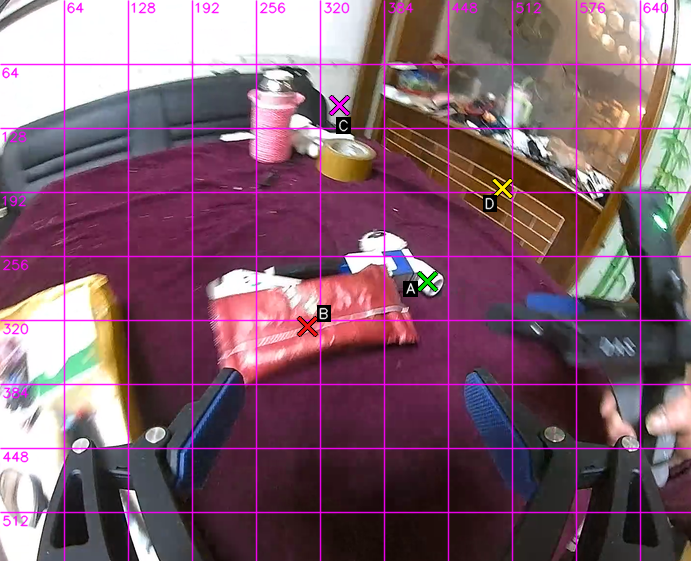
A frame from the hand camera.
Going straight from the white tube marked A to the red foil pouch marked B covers 15 cm.
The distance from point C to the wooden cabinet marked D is 133 cm.
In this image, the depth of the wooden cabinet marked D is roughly 95 cm.
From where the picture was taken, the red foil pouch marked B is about 24 cm away.
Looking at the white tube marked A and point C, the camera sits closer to the white tube marked A.
